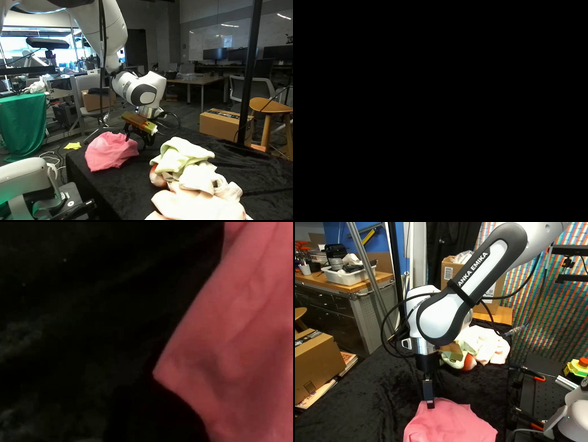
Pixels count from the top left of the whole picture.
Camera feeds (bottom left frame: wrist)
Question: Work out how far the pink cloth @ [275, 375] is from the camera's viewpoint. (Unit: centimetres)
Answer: 16.4

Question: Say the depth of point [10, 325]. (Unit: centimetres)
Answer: 16.0

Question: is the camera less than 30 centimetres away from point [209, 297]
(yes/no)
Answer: yes

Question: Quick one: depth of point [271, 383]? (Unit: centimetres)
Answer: 16.6

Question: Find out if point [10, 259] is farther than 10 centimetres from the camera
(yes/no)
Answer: yes

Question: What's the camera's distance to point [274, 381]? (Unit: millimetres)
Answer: 165

